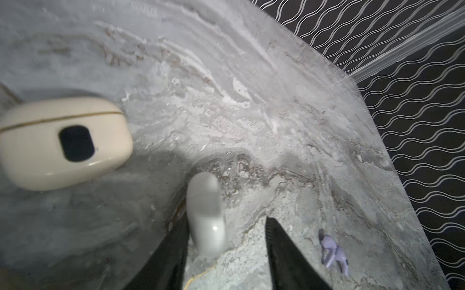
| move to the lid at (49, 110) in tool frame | 9.2 cm left, 6.1 cm up, 2.0 cm forward |
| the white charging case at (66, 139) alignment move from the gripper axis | 8.2 cm left, 4.9 cm up |
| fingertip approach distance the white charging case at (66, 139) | 1.3 cm |
